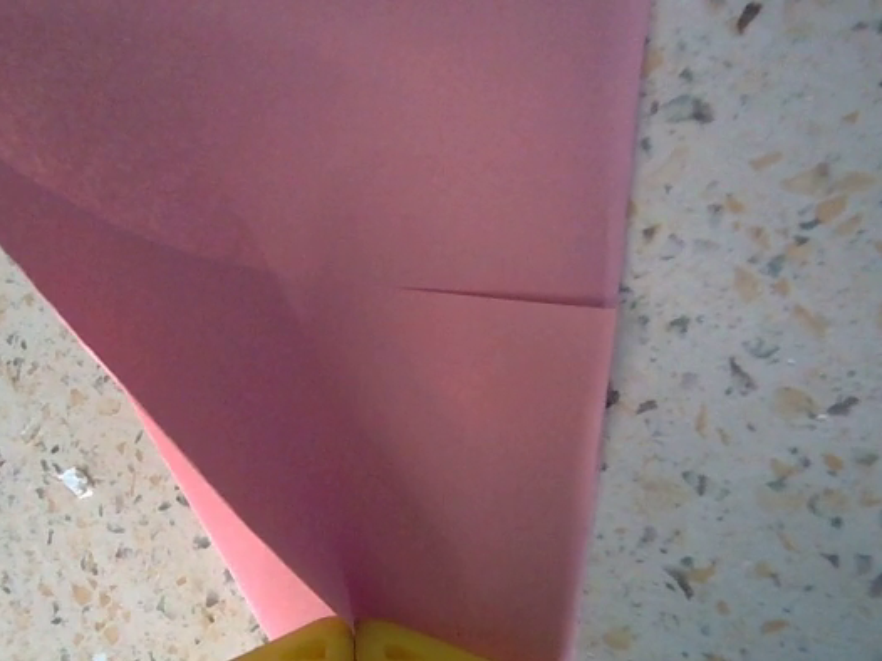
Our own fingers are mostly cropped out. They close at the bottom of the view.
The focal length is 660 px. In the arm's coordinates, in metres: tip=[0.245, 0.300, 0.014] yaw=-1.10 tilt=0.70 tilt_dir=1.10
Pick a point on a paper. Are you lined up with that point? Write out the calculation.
Paper: pixel (329, 225)
Where the gripper would land if lowered vertically: (373, 644)
Offset right in the image ≈ -0.004 m
Offset up in the image ≈ 0.063 m
Image right, in the arm's axes = (cos(yaw), sin(yaw)) = (cos(-1.10), sin(-1.10)) = (0.454, -0.891)
Image up, in the arm's axes = (-sin(yaw), cos(yaw)) = (0.891, 0.454)
Move = offset right × image right + offset up × image up = -0.004 × (0.454, -0.891) + 0.063 × (0.891, 0.454) = (0.054, 0.032) m
Goal = tip + move = (0.245, 0.300) + (0.054, 0.032) = (0.299, 0.332) m
Length of the move = √(0.054² + 0.032²) = 0.063 m
Lined up (within 0.02 m)? 0.063 ≥ 0.02, so no
